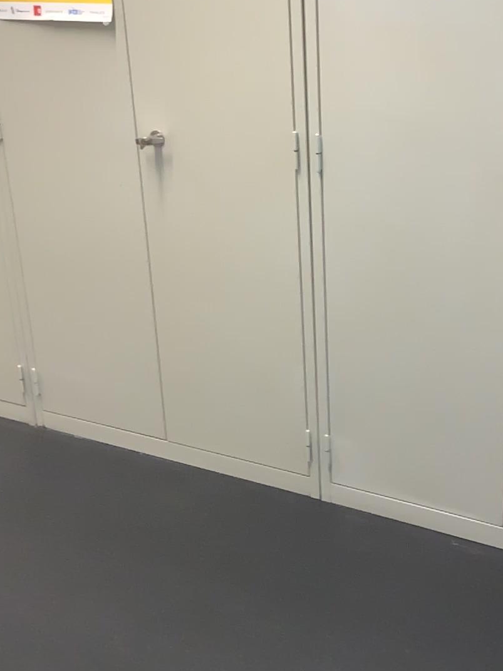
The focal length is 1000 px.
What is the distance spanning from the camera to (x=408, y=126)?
2175mm

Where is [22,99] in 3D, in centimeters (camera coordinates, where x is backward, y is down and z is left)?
(-272, -64, 62)

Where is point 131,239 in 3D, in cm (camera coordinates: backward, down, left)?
(-271, -26, 33)

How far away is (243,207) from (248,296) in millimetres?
240

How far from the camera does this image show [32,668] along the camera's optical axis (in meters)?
2.17

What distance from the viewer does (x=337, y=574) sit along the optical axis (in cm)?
241

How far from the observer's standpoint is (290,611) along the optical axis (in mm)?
2294

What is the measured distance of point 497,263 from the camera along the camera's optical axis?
219 cm

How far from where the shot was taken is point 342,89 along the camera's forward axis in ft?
7.29

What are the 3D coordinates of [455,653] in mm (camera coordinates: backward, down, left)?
(-2135, 667, -428)

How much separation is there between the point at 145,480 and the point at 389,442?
737mm

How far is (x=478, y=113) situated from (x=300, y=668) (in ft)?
4.00

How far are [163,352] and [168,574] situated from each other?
64 centimetres

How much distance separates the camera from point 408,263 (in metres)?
2.30

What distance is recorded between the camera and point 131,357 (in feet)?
9.44

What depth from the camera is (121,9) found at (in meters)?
2.45
